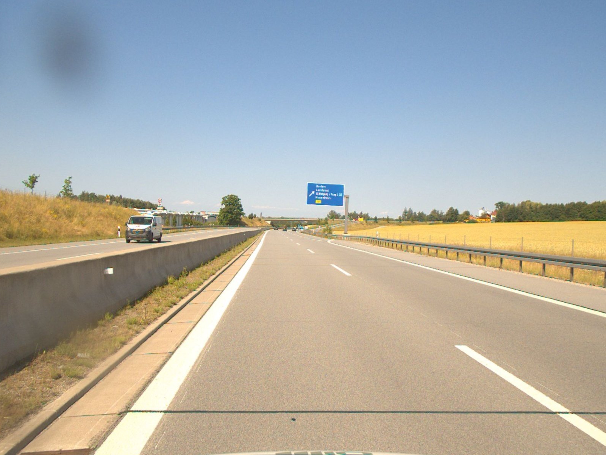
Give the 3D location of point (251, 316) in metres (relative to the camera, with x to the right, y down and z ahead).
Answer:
(-0.88, 1.45, 10.44)

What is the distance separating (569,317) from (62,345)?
334 inches

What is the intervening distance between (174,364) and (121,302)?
13.2 ft

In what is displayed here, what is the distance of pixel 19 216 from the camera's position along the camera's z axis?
4748 centimetres

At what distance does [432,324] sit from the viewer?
10005 millimetres

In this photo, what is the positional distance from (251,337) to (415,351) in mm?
2293

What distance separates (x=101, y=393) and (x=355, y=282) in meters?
12.0

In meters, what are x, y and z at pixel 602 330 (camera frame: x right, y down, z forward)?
(4.65, 1.52, 9.61)

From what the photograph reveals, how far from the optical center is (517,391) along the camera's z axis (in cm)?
595

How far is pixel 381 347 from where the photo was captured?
26.2ft

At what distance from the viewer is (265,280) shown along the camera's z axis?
17.4 metres

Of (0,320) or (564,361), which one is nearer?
(0,320)

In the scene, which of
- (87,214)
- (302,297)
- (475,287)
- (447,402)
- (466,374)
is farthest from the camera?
(87,214)

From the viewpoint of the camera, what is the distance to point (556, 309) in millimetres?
12102

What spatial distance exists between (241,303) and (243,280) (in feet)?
16.5

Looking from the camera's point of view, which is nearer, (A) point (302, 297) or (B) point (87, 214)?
(A) point (302, 297)

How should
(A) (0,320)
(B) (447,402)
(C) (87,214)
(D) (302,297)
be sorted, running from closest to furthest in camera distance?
(B) (447,402) < (A) (0,320) < (D) (302,297) < (C) (87,214)

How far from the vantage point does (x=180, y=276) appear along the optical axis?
16849 millimetres

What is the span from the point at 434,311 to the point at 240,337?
14.4 ft

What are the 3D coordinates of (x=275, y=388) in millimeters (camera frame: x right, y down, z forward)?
(-267, 1467, 5848)

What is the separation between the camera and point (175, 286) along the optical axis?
14702 millimetres

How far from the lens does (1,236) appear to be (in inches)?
1621

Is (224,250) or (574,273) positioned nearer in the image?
(574,273)
